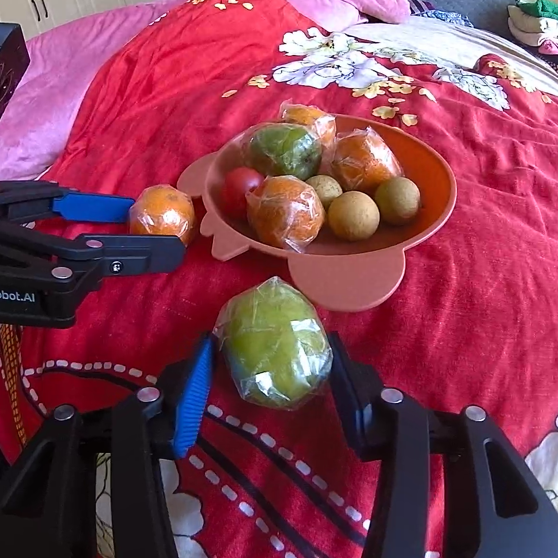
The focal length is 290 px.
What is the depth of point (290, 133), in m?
0.154
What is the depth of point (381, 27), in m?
0.617
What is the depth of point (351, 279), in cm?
10.9
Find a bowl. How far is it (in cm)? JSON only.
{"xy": [430, 166], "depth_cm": 14.5}
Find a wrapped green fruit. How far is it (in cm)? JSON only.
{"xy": [275, 350], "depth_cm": 9.4}
